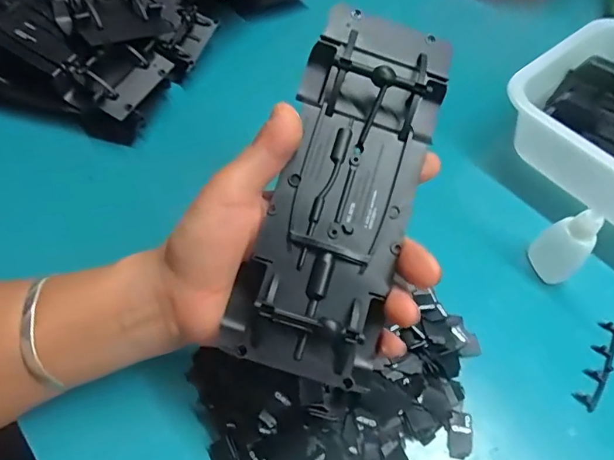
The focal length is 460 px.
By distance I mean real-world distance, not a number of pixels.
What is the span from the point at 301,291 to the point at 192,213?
0.209ft

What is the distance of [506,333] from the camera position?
32.0cm

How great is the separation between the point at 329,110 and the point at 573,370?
9.33 inches

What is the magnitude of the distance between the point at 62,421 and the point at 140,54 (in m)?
0.280

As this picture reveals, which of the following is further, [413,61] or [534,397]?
[534,397]

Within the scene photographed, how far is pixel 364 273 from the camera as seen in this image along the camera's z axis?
22.5 centimetres

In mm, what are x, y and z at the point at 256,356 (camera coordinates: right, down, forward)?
(-24, 58, 214)

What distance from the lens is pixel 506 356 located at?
0.312 m

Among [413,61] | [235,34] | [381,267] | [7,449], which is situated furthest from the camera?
[7,449]

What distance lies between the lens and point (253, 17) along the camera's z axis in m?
0.472

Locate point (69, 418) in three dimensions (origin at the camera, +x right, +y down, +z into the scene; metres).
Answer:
(-0.141, 0.112, 0.273)

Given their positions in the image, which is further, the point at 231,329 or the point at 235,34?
the point at 235,34

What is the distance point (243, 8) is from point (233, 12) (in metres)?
0.014

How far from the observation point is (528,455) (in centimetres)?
27.9

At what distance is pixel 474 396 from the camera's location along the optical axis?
294 millimetres

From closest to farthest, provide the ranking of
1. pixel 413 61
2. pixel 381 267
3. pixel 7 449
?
pixel 381 267, pixel 413 61, pixel 7 449

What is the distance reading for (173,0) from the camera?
17.20 inches

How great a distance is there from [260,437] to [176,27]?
0.353 metres

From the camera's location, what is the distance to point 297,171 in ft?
0.753

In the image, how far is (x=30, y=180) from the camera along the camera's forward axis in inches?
30.70

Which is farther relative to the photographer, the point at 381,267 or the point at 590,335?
the point at 590,335

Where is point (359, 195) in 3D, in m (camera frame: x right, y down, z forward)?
(0.026, -0.017, 0.232)

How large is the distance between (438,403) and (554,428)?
7.6cm
